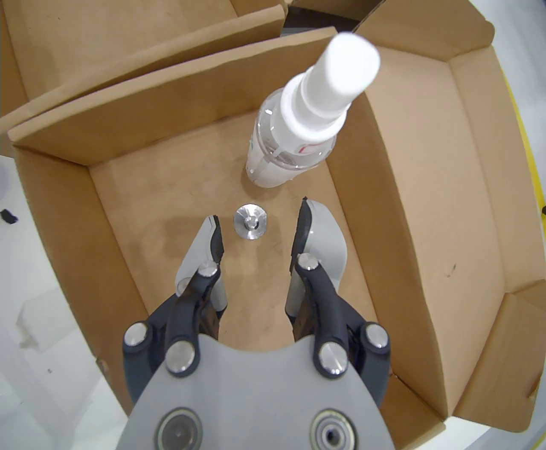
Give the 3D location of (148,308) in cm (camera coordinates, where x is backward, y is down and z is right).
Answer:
(-17.7, 8.4, -10.5)

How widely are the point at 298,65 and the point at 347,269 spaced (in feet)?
0.60

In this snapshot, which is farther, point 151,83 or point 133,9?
point 133,9

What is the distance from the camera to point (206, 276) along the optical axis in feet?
0.28

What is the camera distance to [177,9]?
0.572 feet

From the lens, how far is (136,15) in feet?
0.56

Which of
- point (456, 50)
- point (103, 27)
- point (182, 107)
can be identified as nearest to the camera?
point (182, 107)

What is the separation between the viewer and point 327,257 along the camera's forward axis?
0.10 m

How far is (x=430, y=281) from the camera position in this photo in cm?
14.7

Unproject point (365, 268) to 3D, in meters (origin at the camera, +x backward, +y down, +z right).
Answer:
(-0.202, 0.054, 0.099)

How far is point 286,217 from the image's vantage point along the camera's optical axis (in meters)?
0.19

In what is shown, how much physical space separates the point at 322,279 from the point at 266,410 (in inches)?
1.84

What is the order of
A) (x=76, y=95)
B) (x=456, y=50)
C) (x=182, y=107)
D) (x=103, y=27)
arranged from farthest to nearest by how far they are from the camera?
1. (x=456, y=50)
2. (x=103, y=27)
3. (x=182, y=107)
4. (x=76, y=95)

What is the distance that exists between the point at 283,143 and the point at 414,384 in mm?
264

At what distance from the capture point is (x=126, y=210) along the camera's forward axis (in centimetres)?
17.4

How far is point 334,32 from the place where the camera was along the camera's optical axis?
0.408ft

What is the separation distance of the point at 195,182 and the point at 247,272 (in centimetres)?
9.4

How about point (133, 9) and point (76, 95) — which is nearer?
point (76, 95)

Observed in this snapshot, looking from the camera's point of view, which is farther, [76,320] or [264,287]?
[264,287]

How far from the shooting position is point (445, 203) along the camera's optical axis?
6.54 inches

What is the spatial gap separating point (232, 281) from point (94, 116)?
15.8cm

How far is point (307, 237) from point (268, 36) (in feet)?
0.44

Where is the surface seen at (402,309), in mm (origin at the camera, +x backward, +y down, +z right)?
(-170, 83, 119)
